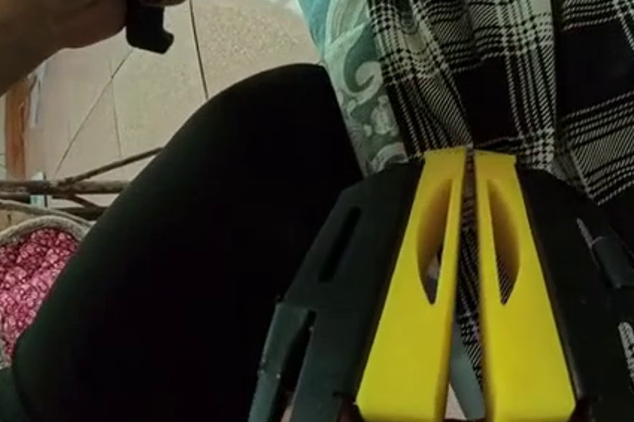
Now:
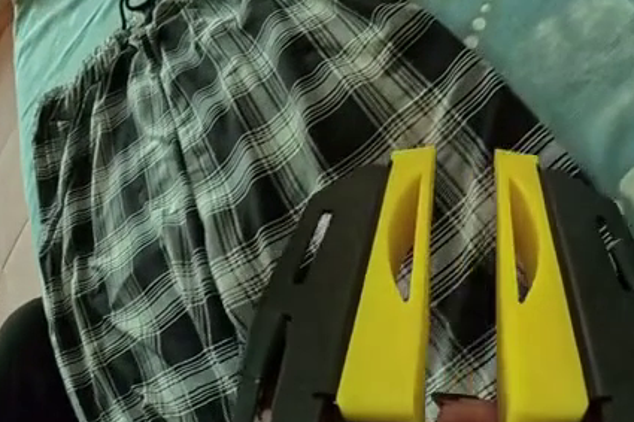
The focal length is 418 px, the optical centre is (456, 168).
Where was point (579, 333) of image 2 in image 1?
on the gripper
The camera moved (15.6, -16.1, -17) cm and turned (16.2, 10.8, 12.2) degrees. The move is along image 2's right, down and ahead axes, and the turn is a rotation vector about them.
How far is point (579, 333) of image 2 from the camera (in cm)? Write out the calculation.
Match in image 1: it moves with the camera, so can't triangulate
Depth ≈ 7.0 cm
